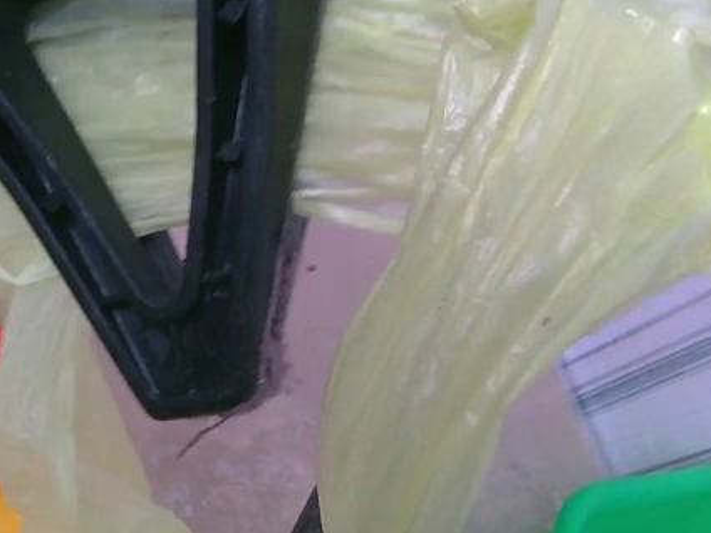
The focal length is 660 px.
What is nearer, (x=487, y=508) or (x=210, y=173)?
(x=210, y=173)

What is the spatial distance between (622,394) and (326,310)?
29.4 centimetres

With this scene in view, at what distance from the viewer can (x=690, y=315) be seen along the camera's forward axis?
1.783ft

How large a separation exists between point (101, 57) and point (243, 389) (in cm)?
4.9

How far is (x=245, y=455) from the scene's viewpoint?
37.6 cm

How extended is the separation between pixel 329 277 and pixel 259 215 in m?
0.411

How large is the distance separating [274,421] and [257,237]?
337 mm

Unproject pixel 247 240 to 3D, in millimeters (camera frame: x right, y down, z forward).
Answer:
(-13, -3, 78)

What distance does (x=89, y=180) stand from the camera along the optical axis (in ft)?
0.286

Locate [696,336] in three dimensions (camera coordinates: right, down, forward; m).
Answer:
(0.278, 0.057, 0.539)

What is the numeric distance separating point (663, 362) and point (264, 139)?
56.1 cm

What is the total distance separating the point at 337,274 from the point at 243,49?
42.0 cm

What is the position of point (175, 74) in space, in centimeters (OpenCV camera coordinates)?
(-2.4, -2.5, 8.8)

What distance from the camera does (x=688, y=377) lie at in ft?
1.779

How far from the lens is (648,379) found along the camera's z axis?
56.8 cm

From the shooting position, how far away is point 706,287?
0.535m

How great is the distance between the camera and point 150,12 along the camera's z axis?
0.088 metres

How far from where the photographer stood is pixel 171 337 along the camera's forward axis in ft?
0.269

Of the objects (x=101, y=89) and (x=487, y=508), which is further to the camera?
(x=487, y=508)

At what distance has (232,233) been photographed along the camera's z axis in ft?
0.259
